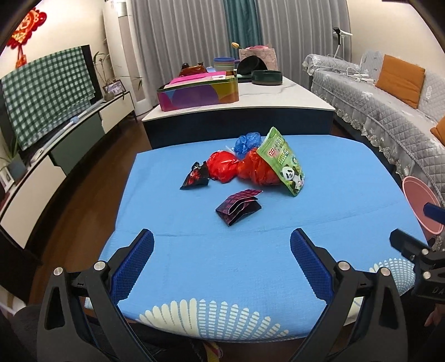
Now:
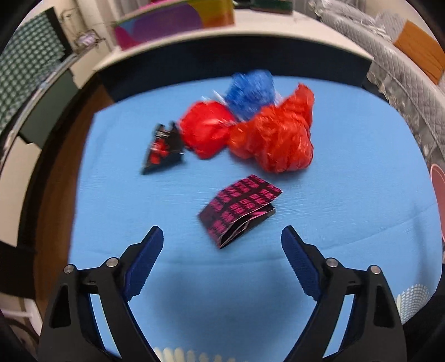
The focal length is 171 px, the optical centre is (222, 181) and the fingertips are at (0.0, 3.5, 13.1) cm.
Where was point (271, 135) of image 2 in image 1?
[257, 159]
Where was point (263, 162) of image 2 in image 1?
[253, 177]
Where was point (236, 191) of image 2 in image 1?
[238, 194]
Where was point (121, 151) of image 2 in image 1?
[164, 177]
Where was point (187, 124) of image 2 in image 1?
[211, 163]
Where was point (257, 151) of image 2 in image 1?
[250, 171]
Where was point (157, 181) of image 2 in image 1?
[191, 193]
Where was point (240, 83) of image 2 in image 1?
[243, 140]
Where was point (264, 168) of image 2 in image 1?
[254, 181]
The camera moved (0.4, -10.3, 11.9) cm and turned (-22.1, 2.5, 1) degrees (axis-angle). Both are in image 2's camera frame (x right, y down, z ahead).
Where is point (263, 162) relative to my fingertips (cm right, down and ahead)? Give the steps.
In image 1: (253, 177)
Lens distortion: small
With the camera's turn undone = (253, 177) rotated by (22.1, -2.5, -1) degrees = (247, 107)
Shift in y = 107 − 162 = -55 px
Pixels from centre = 107 − 181 = -74 px
Depth = (focal length × move down − pixels from centre × move ahead) / shift = (171 × (-10.3) − (-74) × 11.9) / (-55) = (-1761.3 − (-880.6)) / (-55) = -880.7 / (-55) = 16.0 cm
Right of the camera = (x − centre x) × depth / focal length = (263 − 222) × 16.0 / 171 = 3.8 cm
Down from the camera = (y − centre y) × depth / focal length = (162 − 181) × 16.0 / 171 = -1.8 cm
From the fingertips = (right, down, depth) − fingertips = (3.8, -1.8, 16.0) − (0.0, 3.5, 13.1) = (3.8, -5.3, 2.9) cm
Between the fingers? no
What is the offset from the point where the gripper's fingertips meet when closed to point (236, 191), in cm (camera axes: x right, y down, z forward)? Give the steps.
In image 1: (238, 194)
Lens distortion: small
With the camera's turn undone = (238, 194) rotated by (22.1, -2.5, -1) degrees = (231, 126)
Shift in y = 126 − 191 = -65 px
Pixels from centre = 126 − 181 = -55 px
Depth = (focal length × move down − pixels from centre × move ahead) / shift = (171 × (-10.3) − (-55) × 11.9) / (-65) = (-1761.3 − (-654.5)) / (-65) = -1106.8 / (-65) = 17.0 cm
Right of the camera = (x − centre x) × depth / focal length = (236 − 222) × 17.0 / 171 = 1.4 cm
Down from the camera = (y − centre y) × depth / focal length = (191 − 181) × 17.0 / 171 = 1.0 cm
From the fingertips = (right, down, depth) − fingertips = (1.4, 1.0, 17.0) − (0.0, 3.5, 13.1) = (1.4, -2.5, 3.9) cm
Between the fingers? no
